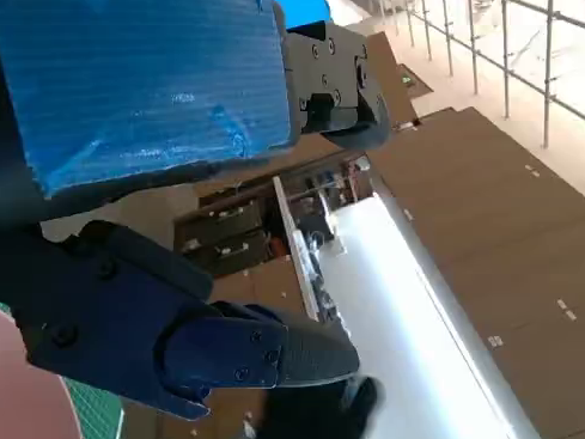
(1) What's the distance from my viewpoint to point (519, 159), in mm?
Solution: It's about 2810 millimetres away.
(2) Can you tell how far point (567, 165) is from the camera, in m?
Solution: 3.05 metres.
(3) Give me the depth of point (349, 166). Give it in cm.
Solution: 365 centimetres, roughly.
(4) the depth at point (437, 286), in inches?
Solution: 94 inches from the camera.
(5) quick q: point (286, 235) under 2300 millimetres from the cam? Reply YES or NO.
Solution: NO
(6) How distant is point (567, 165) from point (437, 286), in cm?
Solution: Looks like 143 centimetres.
